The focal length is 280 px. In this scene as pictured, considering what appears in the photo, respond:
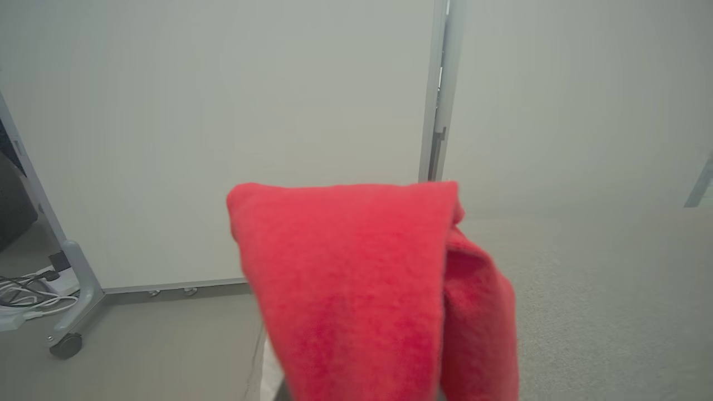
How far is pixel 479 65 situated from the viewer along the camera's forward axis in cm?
70.7

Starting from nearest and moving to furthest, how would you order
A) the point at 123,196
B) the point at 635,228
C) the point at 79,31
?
the point at 635,228, the point at 79,31, the point at 123,196

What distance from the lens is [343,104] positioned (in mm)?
687

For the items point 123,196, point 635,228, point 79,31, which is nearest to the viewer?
point 635,228

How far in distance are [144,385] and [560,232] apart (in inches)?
34.86

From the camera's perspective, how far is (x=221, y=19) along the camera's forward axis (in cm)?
57.0

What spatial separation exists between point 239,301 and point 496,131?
90.9cm

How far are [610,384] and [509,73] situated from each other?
0.739 meters

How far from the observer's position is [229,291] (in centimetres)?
86.9

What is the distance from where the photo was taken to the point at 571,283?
326 millimetres

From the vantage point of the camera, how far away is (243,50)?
1.972ft

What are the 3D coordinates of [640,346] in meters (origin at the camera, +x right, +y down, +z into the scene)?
(0.269, 0.139, 0.240)

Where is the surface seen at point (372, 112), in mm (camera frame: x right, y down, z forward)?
(49, -220, 707)

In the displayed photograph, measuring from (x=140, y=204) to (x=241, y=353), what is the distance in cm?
45.4

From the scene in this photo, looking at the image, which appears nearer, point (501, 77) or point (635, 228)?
point (635, 228)

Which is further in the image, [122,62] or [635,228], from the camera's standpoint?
[122,62]

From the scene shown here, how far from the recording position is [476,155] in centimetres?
80.7

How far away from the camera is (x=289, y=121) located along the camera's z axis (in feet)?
2.227

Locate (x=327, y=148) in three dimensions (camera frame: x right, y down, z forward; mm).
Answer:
(-69, -130, 723)

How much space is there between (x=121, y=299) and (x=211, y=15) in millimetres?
860

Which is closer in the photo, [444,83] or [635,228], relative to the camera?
[635,228]

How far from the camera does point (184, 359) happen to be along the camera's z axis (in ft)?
2.110

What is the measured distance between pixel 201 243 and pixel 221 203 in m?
0.139
